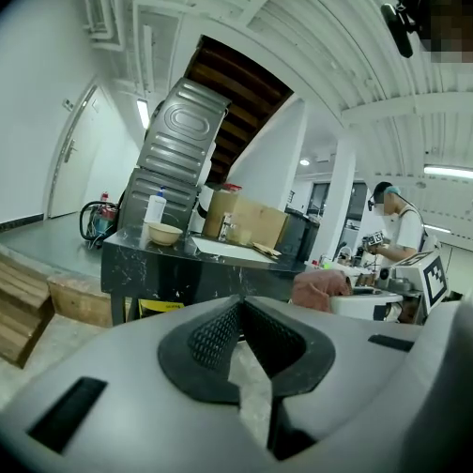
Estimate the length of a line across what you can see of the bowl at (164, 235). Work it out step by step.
Actual span ≈ 9.0 cm
Edges: (149, 231), (178, 238)
Span in the image = √((178 - 149)² + (238 - 231)²) = 30 px
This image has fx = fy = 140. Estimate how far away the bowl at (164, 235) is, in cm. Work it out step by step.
Distance from the camera = focal length × actual span / span in the image = 140 × 9.0 / 30 = 42.0 cm
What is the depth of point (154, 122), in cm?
79.6
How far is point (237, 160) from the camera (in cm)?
266.3
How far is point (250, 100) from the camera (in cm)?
150.7
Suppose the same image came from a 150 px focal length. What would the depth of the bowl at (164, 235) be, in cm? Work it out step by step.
Distance from the camera = focal length × actual span / span in the image = 150 × 9.0 / 30 = 45.0 cm
